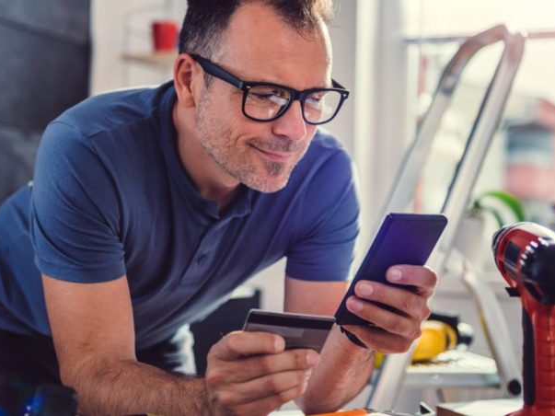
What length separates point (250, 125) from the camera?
1.20 metres

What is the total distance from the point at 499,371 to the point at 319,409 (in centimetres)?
40

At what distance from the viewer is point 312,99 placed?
1177 mm

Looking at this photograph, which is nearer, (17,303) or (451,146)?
(17,303)

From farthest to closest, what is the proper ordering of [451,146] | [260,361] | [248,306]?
[451,146], [248,306], [260,361]

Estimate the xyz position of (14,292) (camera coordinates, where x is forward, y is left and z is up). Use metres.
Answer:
(1.49, 0.50, -0.16)

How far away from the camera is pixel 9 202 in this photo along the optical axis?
1585 mm

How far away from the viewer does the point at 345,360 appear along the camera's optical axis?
125 centimetres

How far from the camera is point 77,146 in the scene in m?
1.19

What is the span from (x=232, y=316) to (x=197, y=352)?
0.15m

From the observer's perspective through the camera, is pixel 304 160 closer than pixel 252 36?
No

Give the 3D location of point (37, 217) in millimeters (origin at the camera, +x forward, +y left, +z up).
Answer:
(1218, 370, -15)

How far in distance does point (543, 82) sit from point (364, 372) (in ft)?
5.46

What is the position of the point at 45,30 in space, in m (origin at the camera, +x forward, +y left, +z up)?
(2.67, 0.79, 0.60)

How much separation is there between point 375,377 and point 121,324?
454 mm

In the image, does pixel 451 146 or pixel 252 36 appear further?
pixel 451 146

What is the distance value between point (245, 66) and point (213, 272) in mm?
412

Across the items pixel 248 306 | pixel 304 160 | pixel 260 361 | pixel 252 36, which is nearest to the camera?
pixel 260 361

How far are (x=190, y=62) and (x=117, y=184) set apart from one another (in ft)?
0.79

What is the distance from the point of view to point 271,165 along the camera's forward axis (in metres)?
1.21

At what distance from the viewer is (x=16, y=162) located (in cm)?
261

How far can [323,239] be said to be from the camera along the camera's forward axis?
4.77ft

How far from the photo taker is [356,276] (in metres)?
0.96
